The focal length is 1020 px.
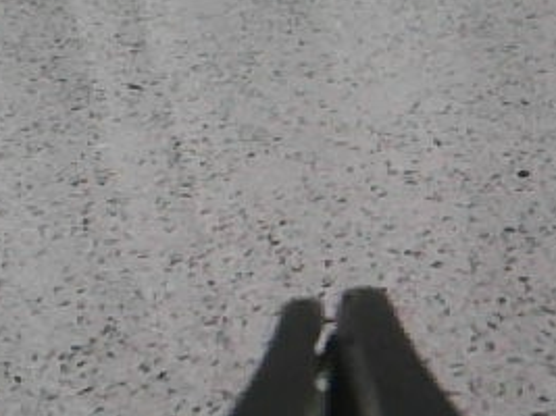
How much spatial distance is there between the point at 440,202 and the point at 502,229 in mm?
18

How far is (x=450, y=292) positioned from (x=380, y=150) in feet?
0.201

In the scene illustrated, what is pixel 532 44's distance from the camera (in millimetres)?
325

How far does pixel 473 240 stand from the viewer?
9.70 inches

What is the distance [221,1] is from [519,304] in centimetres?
18.9

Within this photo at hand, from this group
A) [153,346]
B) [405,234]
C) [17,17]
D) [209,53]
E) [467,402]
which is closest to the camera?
[467,402]

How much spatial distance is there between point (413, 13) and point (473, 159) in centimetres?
9.4

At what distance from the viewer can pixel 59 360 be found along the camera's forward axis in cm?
22.7

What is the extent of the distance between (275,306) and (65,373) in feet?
0.153

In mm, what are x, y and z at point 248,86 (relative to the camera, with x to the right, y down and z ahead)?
(-9, -38, 317)

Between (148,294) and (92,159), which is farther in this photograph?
(92,159)

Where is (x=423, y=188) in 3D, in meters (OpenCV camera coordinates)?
(0.038, -0.005, 0.265)

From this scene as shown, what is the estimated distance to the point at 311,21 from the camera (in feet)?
1.150

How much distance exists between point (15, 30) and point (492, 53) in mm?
168

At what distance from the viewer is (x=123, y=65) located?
336 millimetres

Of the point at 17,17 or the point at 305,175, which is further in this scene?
the point at 17,17

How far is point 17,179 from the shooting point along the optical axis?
285mm

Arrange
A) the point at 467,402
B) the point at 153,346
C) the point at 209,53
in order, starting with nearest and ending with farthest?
the point at 467,402 < the point at 153,346 < the point at 209,53

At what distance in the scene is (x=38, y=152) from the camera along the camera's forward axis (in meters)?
0.296

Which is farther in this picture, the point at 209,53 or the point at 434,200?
the point at 209,53

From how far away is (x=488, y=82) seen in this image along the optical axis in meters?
0.307

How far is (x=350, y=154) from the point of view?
281 mm

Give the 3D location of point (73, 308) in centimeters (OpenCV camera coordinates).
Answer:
(-4.6, 2.2, 24.0)
